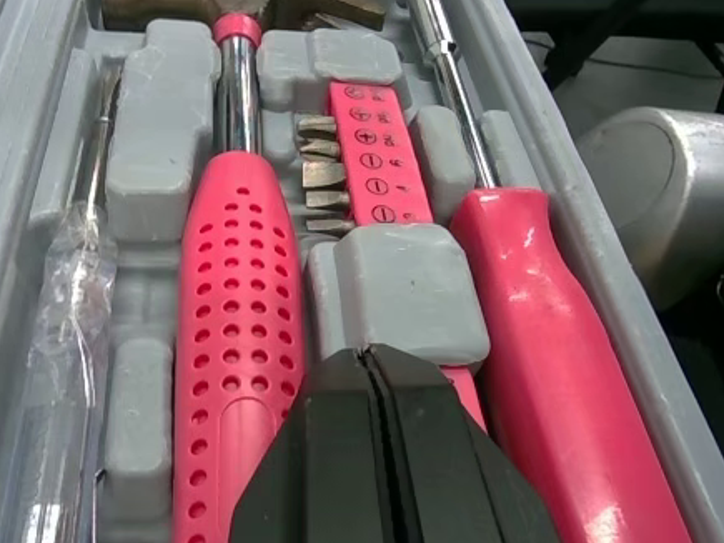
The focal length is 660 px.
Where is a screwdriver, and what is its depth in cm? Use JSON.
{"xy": [568, 422], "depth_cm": 9.2}
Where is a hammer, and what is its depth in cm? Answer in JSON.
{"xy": [238, 363], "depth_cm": 9.5}
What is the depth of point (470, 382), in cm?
10.0
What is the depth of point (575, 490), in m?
0.085
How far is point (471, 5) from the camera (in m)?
0.171
